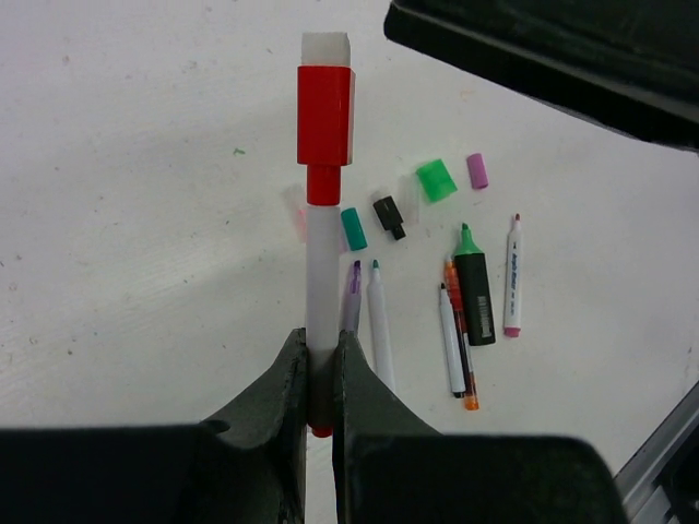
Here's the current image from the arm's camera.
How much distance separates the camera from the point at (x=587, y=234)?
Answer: Around 43.1 centimetres.
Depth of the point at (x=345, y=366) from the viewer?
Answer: I'd say 10.8 centimetres.
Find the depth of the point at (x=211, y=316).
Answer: That's 26.4 centimetres.
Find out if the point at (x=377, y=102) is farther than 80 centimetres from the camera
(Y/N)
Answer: N
